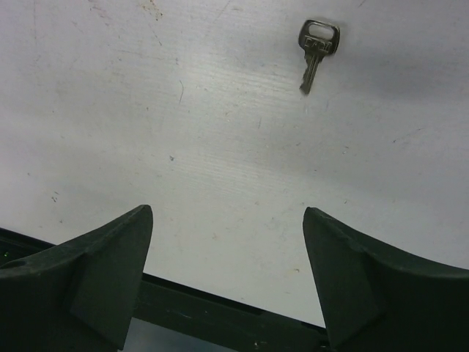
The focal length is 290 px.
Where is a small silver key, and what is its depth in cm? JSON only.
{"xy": [317, 53], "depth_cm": 18.9}
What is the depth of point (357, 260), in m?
0.09
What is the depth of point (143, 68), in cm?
23.1
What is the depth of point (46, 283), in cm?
6.4
